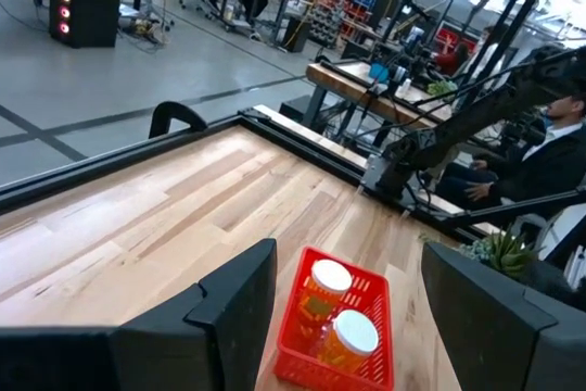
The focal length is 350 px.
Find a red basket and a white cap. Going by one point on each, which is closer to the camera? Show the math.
Red basket: at (300, 368), depth ≈ 31.6 cm
White cap: at (331, 275), depth ≈ 38.7 cm
Comparison: 31.6 < 38.7
Closer to the camera: red basket
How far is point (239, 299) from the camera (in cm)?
7.0
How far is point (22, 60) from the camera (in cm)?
246.3
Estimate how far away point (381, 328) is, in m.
0.377
